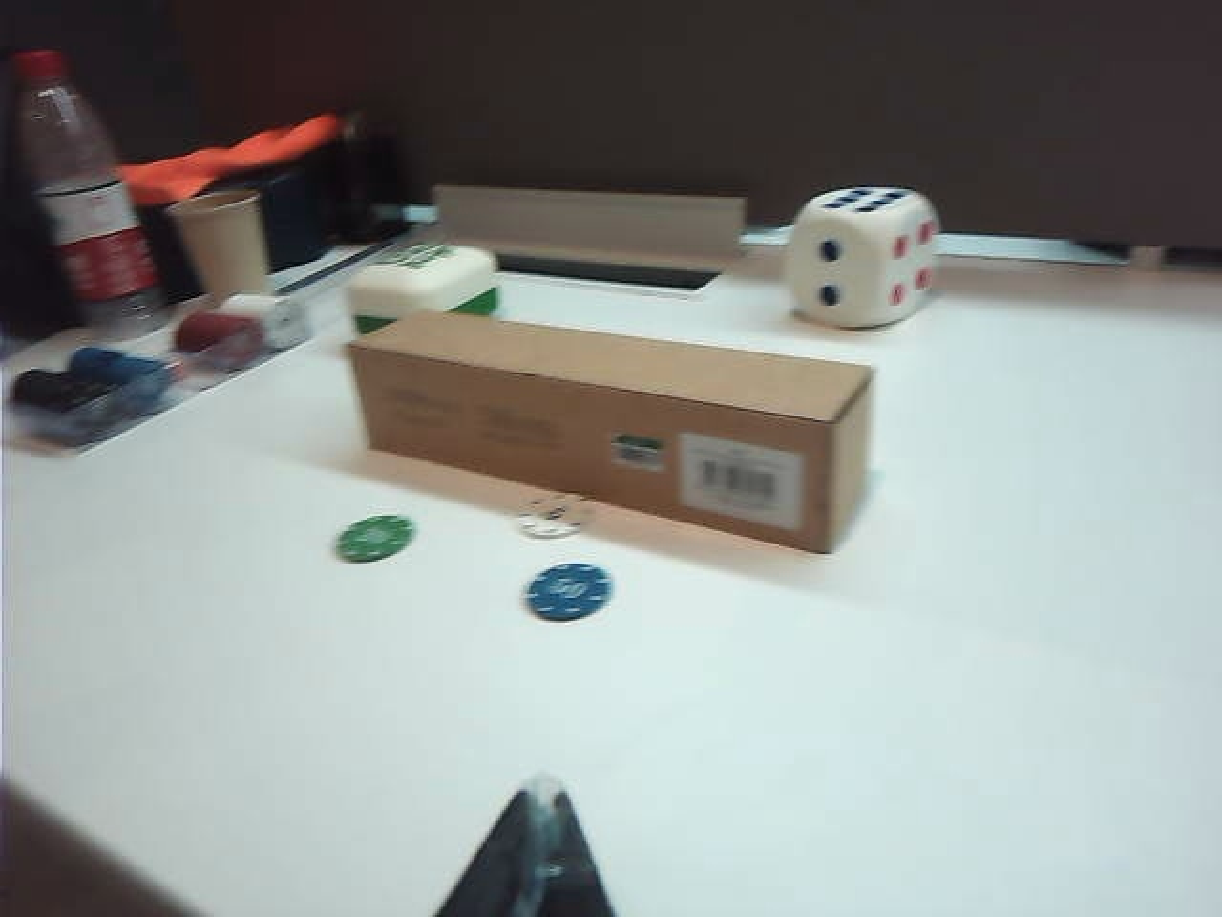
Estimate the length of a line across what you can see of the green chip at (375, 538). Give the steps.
Real span ≈ 3.8 cm
Endpoints: (338, 538), (411, 538)
Apparent span = 411 - 338 = 73 px
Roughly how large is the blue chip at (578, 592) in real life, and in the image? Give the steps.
Real span ≈ 3.7 cm
Endpoints: (526, 592), (610, 592)
Apparent span = 610 - 526 = 84 px
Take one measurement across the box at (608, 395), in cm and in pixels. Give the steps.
Real span ≈ 8.7 cm
Endpoints: (596, 497), (616, 336)
Apparent span = √((616 - 596)² + (497 - 336)²) = 162 px
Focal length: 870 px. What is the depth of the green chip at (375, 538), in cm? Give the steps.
Distance = focal length × real span / apparent span = 870 × 3.8 / 73 = 45.3 cm
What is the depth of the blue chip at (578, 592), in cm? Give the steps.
Distance = focal length × real span / apparent span = 870 × 3.7 / 84 = 38.3 cm
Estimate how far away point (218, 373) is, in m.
0.64
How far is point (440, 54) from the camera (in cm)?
88.3
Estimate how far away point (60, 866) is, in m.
0.30
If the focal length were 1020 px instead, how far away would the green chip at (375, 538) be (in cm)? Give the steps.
Distance = focal length × real span / apparent span = 1020 × 3.8 / 73 = 53.1 cm
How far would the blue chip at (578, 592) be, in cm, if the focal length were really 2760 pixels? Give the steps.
Distance = focal length × real span / apparent span = 2760 × 3.7 / 84 = 121.6 cm
